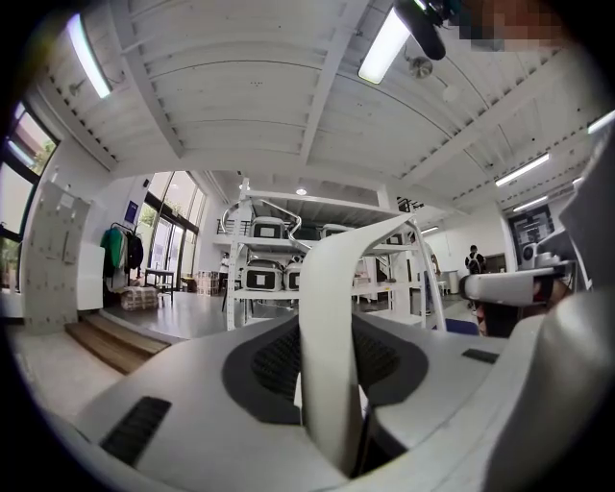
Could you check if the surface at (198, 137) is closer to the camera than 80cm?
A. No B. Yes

A.

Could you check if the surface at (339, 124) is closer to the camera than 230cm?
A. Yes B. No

A.

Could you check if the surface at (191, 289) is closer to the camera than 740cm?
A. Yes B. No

A.

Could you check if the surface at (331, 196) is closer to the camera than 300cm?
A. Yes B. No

B.

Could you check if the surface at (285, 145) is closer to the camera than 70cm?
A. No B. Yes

A.

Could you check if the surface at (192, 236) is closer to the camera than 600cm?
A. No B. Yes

B.

